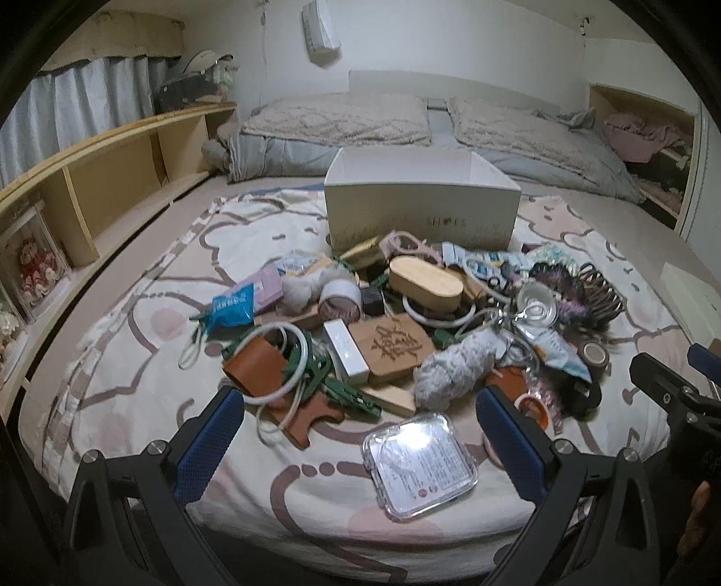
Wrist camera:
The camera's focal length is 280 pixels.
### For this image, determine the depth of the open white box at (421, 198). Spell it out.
Thirty-seven centimetres

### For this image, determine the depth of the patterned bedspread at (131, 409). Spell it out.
Nineteen centimetres

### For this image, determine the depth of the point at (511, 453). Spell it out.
Seven centimetres

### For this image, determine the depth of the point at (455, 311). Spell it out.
Twenty-eight centimetres

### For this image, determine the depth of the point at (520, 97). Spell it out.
Ninety-two centimetres

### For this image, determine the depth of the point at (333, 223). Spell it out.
Forty-one centimetres

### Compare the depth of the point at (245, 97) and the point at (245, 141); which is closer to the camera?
The point at (245, 141)

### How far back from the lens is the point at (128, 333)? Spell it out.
Twenty-seven centimetres

